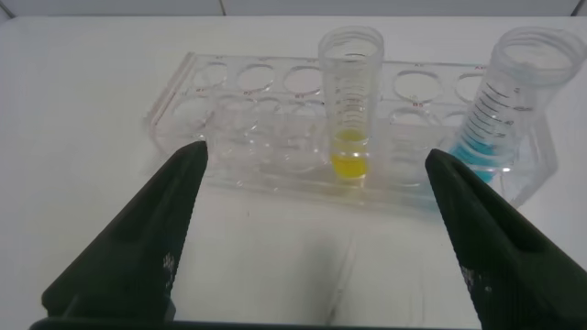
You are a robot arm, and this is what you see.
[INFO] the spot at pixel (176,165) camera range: 10 centimeters.
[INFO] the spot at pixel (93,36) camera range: 42 centimeters.
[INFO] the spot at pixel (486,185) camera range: 9 centimeters.
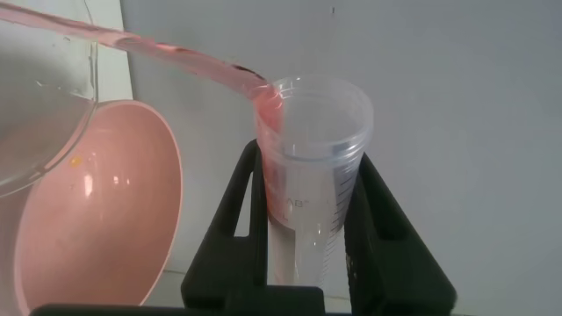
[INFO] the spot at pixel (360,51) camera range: 24 centimeters.
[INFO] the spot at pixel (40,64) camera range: 19 centimeters.
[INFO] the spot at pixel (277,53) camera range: 25 centimeters.
